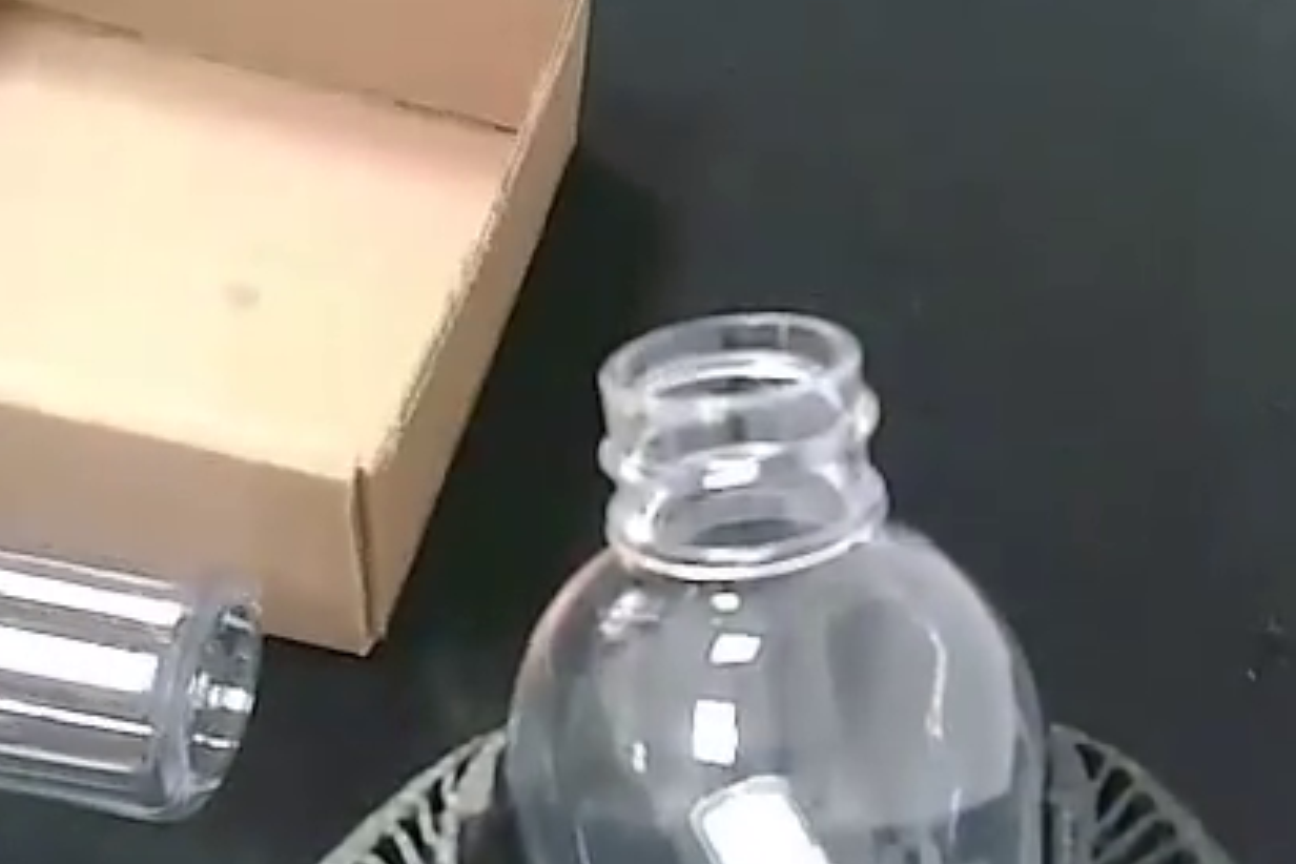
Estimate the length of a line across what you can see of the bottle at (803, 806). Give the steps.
Physical size ≈ 4.1 cm
Edges: (519, 812), (1039, 802)
Size in the image = √((1039 − 519)² + (812 − 802)²) = 520 px
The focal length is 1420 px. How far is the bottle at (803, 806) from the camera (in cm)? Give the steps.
Depth = focal length × physical size ÷ size in the image = 1420 × 4.1 ÷ 520 = 11.2 cm
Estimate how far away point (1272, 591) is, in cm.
28.5
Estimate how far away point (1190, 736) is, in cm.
26.2
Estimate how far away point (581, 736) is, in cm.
11.0
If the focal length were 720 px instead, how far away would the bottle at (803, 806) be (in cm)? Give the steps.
Depth = focal length × physical size ÷ size in the image = 720 × 4.1 ÷ 520 = 5.7 cm
